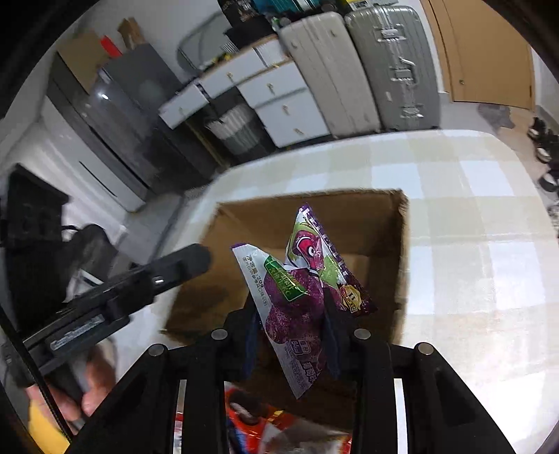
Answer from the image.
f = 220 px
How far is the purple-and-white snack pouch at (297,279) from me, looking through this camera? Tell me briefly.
Around 10.7 cm.
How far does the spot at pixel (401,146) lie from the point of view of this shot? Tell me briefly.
Maybe 34.3 cm.
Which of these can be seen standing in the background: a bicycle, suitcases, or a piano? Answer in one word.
Suitcases
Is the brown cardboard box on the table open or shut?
The box is open at the top.
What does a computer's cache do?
Keeps often-used data ready for quick access
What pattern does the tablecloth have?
It has a pale checked pattern.
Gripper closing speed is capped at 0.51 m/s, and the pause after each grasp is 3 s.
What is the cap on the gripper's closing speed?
0.51 m/s
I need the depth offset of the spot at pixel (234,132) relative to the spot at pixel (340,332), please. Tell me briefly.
147.4 cm more distance.
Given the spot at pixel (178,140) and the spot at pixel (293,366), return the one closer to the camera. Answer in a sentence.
The spot at pixel (293,366) is nearer the lens.
